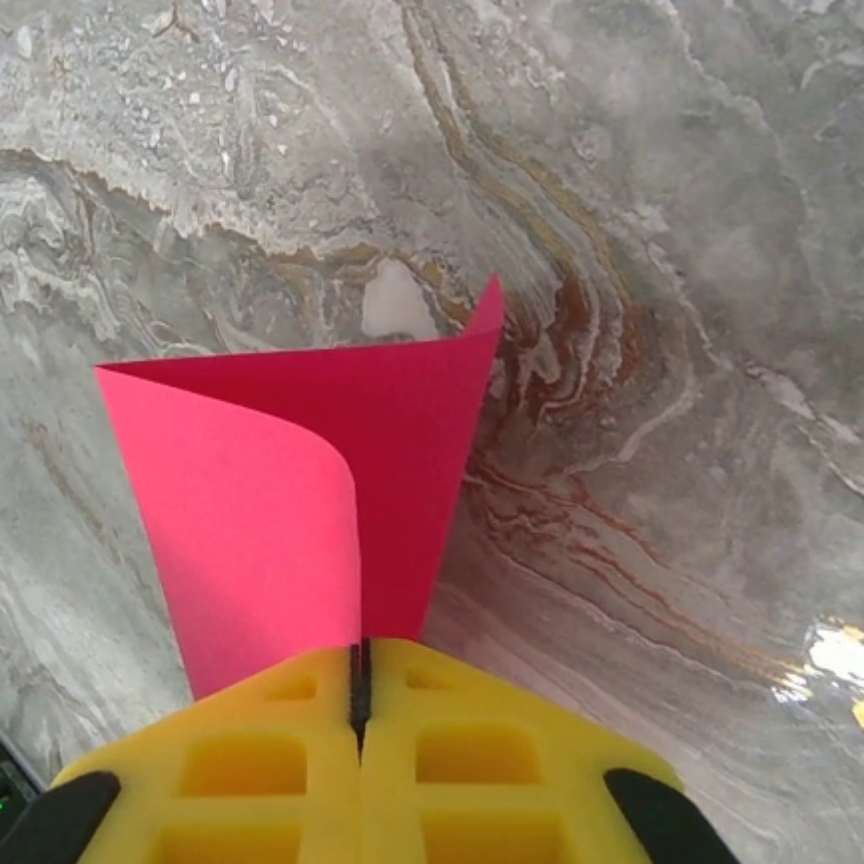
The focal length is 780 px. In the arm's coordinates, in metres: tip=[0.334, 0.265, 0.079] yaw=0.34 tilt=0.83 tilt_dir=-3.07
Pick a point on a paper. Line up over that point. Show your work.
Paper: at (294, 477)
Spot straight below the gripper: (627, 524)
Offset right in the picture: about -0.022 m
Offset up in the picture: about 0.019 m
Picture right, in the arm's axes = (cos(yaw), sin(yaw)) = (cos(0.34), sin(0.34)) = (0.943, 0.333)
Picture up, in the arm's axes = (-sin(yaw), cos(yaw)) = (-0.333, 0.943)
Move = offset right * picture right + offset up * picture up = -0.022 * (0.943, 0.333) + 0.019 * (-0.333, 0.943) = (-0.027, 0.011) m
New position = tip + move = (0.334, 0.265) + (-0.027, 0.011) = (0.307, 0.276) m
Distance to move = sqrt((-0.027)^2 + 0.011^2) = 0.029 m
Lined up before moving (within 0.02 m)? 0.029 >= 0.02, so no
